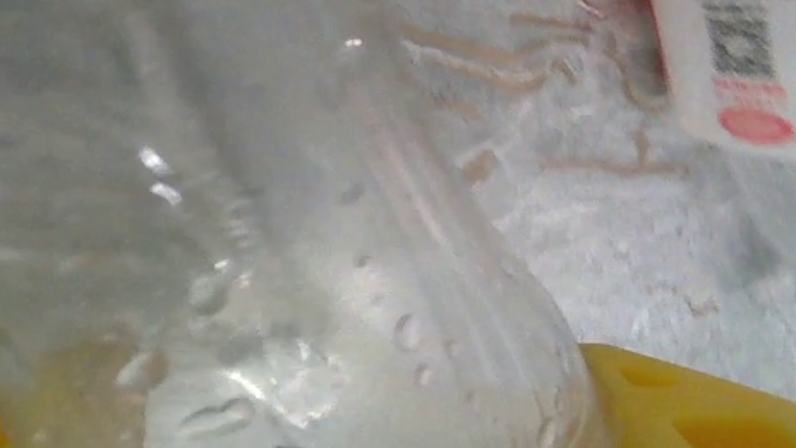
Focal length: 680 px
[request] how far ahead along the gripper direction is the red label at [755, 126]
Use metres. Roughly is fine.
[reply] 0.04
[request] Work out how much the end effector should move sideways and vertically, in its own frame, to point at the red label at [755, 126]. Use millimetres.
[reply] right 74, up 20
